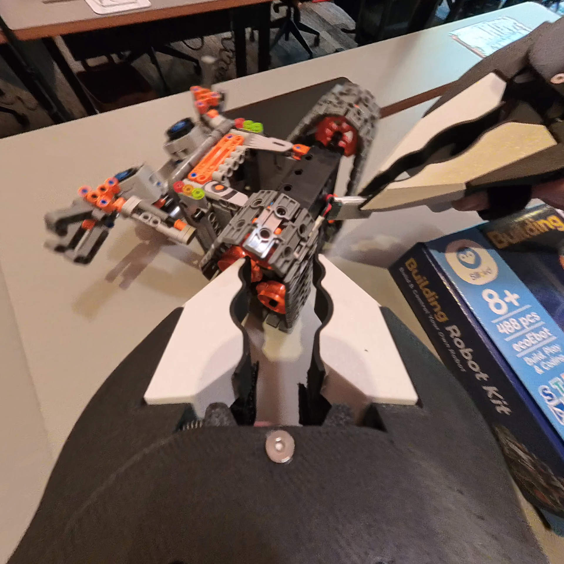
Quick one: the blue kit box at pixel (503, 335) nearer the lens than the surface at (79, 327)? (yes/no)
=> Yes.
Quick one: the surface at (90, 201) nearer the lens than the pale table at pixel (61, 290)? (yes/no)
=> Yes.
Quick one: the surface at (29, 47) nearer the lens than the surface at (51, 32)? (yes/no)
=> No.
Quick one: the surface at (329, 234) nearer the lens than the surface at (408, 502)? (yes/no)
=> No.
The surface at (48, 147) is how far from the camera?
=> Seen from the camera, the surface at (48, 147) lies at a depth of 0.289 m.
